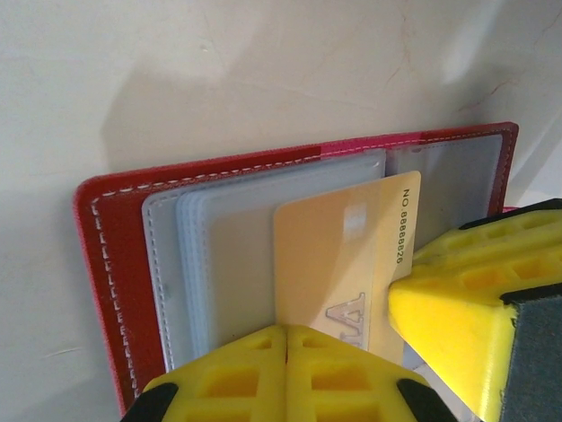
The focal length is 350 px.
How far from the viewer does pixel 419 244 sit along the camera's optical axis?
0.422 feet

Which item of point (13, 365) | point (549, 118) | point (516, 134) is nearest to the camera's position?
point (13, 365)

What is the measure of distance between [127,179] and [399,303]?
8.7cm

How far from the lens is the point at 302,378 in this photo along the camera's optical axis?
0.065 m

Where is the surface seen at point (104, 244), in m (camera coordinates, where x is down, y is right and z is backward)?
(0.006, -0.033, -0.066)

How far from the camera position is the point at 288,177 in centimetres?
8.1

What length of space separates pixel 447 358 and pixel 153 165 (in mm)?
91

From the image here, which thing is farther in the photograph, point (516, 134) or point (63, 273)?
point (516, 134)

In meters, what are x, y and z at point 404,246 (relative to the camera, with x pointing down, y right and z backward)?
(0.012, 0.040, -0.115)

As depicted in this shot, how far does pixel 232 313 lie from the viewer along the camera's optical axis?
81 millimetres

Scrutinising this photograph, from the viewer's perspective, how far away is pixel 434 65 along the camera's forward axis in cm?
11.3

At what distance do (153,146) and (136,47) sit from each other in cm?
1.9

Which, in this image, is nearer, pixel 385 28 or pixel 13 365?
pixel 13 365

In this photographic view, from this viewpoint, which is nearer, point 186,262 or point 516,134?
point 186,262

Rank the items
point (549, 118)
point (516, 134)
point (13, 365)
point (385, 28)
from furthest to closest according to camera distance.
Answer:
1. point (549, 118)
2. point (516, 134)
3. point (385, 28)
4. point (13, 365)

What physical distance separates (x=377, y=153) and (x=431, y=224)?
4.5 centimetres

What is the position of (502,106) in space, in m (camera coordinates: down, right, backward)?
(-0.043, 0.092, -0.145)

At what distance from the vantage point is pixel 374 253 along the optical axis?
4.19 inches

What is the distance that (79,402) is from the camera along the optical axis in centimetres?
7.8

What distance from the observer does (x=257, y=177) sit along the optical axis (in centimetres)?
7.9

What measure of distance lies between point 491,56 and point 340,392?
5.19 inches

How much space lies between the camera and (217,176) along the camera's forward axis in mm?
78
